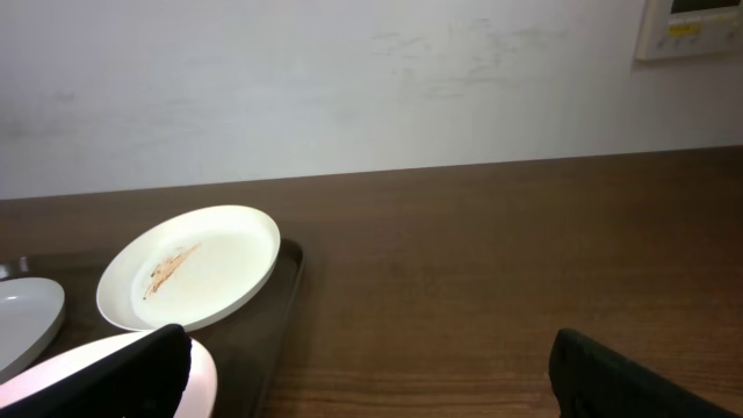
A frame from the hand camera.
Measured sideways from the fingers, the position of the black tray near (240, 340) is eleven centimetres left.
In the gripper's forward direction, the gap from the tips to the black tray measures eighteen centimetres.
